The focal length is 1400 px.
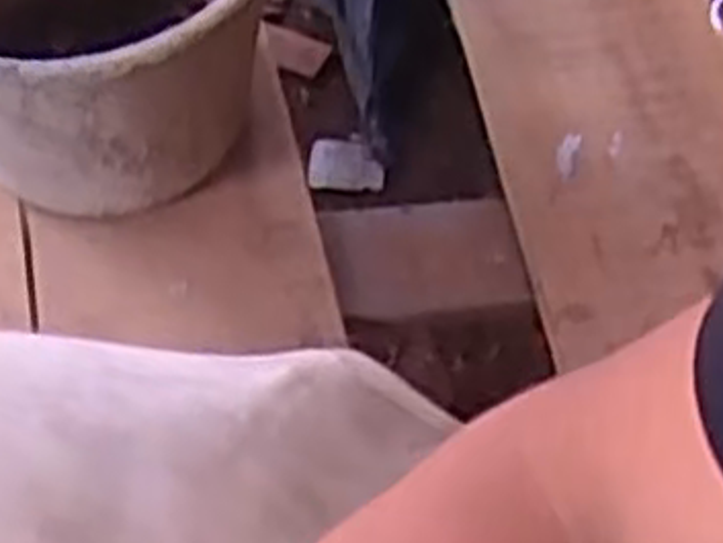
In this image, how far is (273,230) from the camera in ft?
3.039

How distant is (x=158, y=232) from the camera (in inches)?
35.88

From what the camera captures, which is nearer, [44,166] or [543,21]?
[44,166]

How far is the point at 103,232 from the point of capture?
0.908 m

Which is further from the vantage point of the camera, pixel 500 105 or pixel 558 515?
pixel 500 105

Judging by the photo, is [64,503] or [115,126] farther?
[115,126]

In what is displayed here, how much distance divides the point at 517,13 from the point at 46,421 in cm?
67.6

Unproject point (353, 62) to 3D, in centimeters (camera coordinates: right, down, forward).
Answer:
(-1.2, -29.8, 199.9)

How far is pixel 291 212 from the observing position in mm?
929

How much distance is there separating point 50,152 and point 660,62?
1.389ft

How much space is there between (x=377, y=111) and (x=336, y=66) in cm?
19.5

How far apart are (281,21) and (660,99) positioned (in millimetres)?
1143

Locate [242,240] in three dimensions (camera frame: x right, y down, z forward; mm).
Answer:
(-79, -20, 920)

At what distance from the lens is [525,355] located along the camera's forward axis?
3.029 ft

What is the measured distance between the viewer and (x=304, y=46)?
198.7 cm

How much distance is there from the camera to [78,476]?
1.351 feet

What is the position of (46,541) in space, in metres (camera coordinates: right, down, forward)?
(-0.092, 0.079, 0.403)

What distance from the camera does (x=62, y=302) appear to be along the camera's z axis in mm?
886

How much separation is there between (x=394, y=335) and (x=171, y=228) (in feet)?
0.532

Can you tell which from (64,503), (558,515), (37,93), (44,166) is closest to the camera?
(558,515)

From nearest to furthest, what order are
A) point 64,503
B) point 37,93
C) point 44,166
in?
point 64,503
point 37,93
point 44,166

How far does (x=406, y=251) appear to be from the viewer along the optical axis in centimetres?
92.6

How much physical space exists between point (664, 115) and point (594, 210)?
8.5 centimetres
